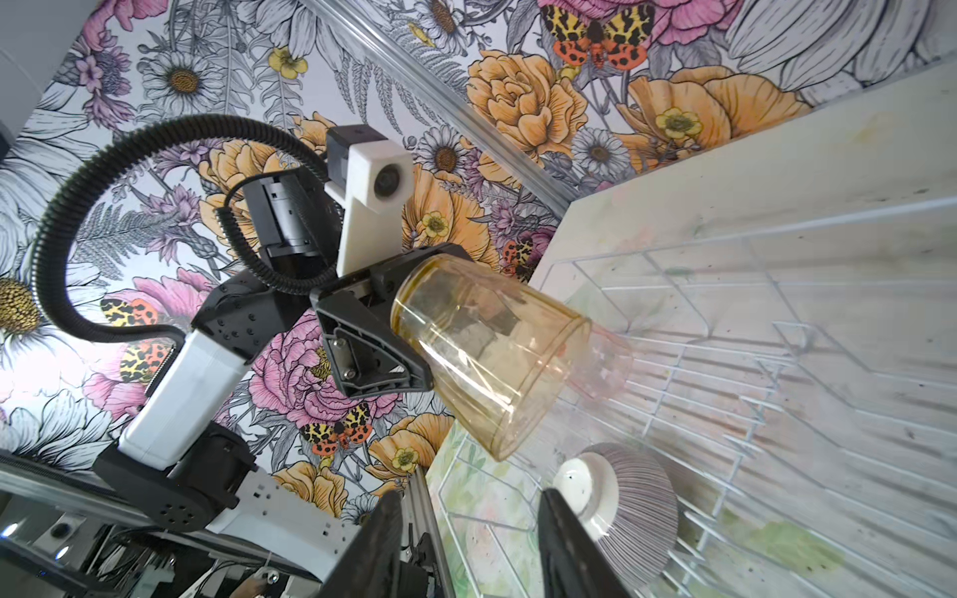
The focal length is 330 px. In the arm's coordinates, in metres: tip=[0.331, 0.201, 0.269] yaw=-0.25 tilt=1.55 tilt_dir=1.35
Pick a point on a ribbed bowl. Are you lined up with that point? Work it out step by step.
Ribbed bowl: at (639, 538)
Where the gripper would land, going straight down: below the picture
Error right in the picture ≈ -0.061 m
Error up in the picture ≈ 0.087 m
Picture right, in the arm's axes = (cos(yaw), sin(yaw)) = (cos(-0.25), sin(-0.25)) = (0.969, -0.247)
Picture up, in the arm's axes = (-sin(yaw), cos(yaw)) = (0.247, 0.969)
Move = error right × picture right + error up × picture up = -0.061 × (0.969, -0.247) + 0.087 × (0.247, 0.969) = (-0.038, 0.099) m
Target = tip + move = (0.331, 0.201) + (-0.038, 0.099) = (0.293, 0.300) m
Distance to move = √((-0.038)² + 0.099²) = 0.106 m
Lined up (within 0.02 m)? 0.106 ≥ 0.02, so no
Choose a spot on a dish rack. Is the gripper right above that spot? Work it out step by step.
Dish rack: at (789, 329)
Where the gripper would land, going straight down: below the picture
Error right in the picture ≈ 0.114 m
Error up in the picture ≈ 0.183 m
Picture right, in the arm's axes = (cos(yaw), sin(yaw)) = (cos(-0.25), sin(-0.25)) = (0.969, -0.247)
Picture up, in the arm's axes = (-sin(yaw), cos(yaw)) = (0.247, 0.969)
Move = error right × picture right + error up × picture up = 0.114 × (0.969, -0.247) + 0.183 × (0.247, 0.969) = (0.156, 0.149) m
Target = tip + move = (0.331, 0.201) + (0.156, 0.149) = (0.487, 0.350) m
Distance to move = √(0.156² + 0.149²) = 0.216 m
Lined up (within 0.02 m)? 0.216 ≥ 0.02, so no
